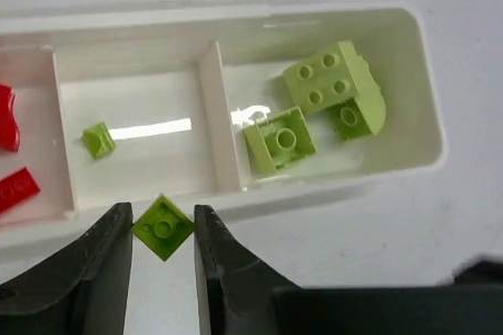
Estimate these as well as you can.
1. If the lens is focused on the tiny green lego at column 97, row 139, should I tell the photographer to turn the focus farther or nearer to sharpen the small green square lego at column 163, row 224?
Nearer
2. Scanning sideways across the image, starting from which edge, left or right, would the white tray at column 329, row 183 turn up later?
Left
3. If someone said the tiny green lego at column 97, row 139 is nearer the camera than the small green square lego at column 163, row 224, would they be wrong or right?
Wrong
